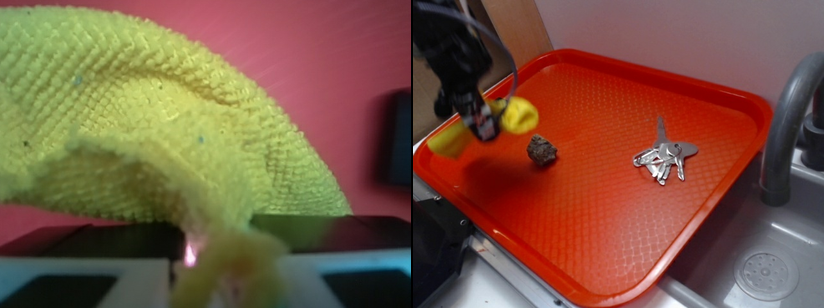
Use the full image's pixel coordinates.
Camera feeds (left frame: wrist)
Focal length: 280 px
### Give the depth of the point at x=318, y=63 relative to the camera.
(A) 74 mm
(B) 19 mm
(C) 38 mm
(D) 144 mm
D

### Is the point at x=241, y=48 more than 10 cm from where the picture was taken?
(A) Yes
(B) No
A

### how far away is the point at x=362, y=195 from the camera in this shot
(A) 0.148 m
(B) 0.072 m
A

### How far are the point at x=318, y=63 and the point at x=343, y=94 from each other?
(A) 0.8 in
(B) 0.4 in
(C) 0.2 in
A

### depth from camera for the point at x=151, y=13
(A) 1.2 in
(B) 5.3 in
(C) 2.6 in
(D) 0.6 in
B

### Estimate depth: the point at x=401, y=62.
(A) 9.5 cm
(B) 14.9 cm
B

